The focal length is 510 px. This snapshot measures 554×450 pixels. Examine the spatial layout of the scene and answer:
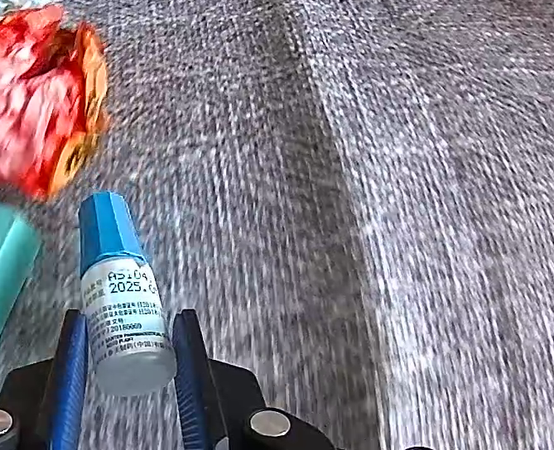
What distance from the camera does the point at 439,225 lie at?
15.9cm

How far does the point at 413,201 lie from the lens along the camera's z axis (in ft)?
0.529

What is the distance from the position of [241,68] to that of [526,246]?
0.120 metres

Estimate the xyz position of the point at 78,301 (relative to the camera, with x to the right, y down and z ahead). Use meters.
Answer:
(-0.059, 0.024, 0.144)

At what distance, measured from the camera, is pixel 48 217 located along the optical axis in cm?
15.6

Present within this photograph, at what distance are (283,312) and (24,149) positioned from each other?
8.8 cm

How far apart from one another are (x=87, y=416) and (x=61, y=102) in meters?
0.093

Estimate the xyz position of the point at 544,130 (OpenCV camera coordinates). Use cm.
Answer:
(10.8, -3.4, 17.8)

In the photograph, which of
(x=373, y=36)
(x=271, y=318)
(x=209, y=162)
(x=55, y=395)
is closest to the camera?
(x=55, y=395)

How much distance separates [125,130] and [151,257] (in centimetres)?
5.0

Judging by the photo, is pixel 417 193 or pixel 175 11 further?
pixel 175 11

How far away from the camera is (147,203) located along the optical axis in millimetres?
159

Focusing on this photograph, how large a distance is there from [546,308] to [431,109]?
81 mm

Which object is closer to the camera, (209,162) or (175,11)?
(209,162)

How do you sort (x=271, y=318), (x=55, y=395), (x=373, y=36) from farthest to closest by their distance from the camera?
(x=373, y=36) > (x=271, y=318) > (x=55, y=395)

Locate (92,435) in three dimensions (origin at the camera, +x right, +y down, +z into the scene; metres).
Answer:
(-0.048, 0.060, 0.127)

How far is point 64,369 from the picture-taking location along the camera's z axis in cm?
8.9

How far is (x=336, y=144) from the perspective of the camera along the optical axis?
167 millimetres

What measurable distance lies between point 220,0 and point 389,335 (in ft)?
0.493

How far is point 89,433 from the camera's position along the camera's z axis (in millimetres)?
127

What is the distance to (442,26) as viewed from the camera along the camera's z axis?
0.648ft

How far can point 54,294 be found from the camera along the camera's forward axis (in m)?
0.145

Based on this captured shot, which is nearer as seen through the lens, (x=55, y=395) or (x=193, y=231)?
(x=55, y=395)
